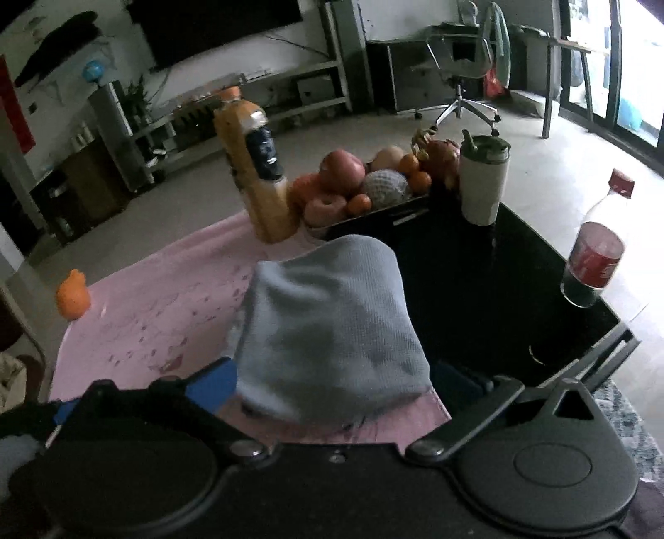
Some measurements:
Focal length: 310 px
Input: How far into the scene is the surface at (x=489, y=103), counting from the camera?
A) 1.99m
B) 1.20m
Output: A) 1.99m
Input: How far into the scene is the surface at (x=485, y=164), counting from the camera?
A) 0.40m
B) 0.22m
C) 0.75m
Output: A) 0.40m
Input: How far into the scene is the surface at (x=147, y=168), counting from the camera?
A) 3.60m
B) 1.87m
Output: B) 1.87m
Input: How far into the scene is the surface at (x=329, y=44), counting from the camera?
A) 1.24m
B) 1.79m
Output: B) 1.79m
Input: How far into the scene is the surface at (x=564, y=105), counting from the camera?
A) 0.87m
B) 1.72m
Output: B) 1.72m
